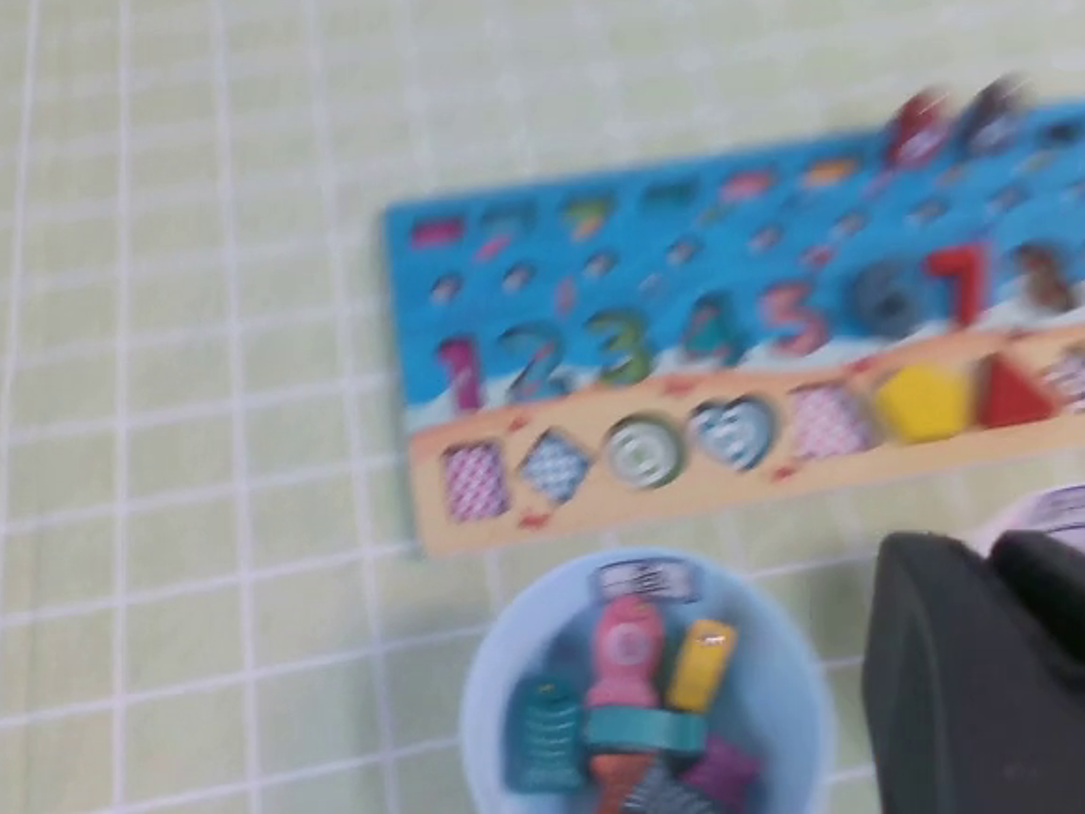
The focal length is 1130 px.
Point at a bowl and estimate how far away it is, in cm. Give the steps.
Location: (485, 702)
Opposite edges: (466, 681), (824, 681)
Size in pixels = 824 - 466 = 358 px
Physical size ≈ 11.7 cm
Distance = focal length × physical size / size in pixels = 1130 × 11.7 / 358 = 36.9 cm
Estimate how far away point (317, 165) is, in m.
0.56
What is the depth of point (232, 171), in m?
0.56
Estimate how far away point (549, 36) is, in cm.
59.9
